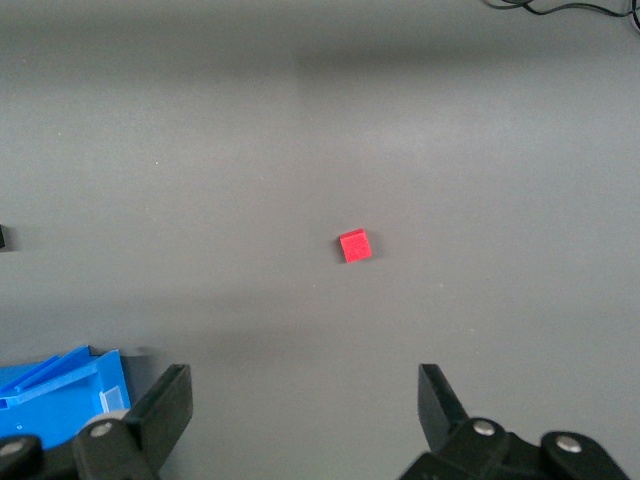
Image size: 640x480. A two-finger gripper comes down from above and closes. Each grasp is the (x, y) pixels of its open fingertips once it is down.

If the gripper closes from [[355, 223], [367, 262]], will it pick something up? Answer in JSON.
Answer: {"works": true}

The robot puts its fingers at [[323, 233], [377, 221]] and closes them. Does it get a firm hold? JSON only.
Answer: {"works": false, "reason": "slips"}

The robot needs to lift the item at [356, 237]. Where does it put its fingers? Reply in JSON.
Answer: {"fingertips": [[336, 250], [374, 239]]}

